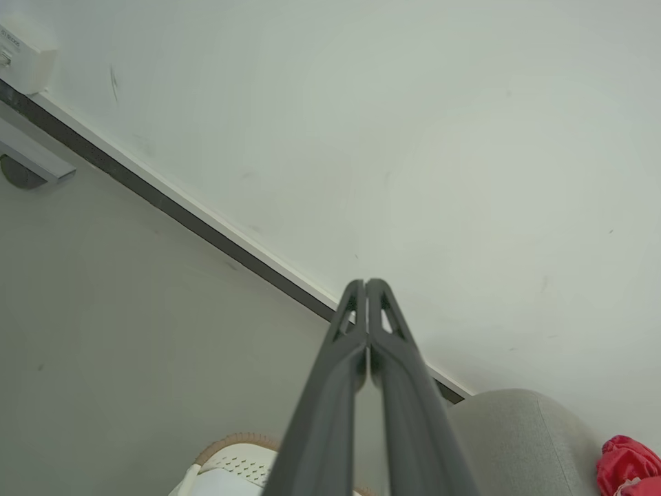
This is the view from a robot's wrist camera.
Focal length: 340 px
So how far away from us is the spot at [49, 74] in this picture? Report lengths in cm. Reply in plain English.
Depth: 61.3cm.

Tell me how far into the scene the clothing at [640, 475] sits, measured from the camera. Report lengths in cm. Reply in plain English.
About 40.7cm from the camera.

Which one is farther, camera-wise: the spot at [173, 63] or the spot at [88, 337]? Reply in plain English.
Probably the spot at [173, 63].

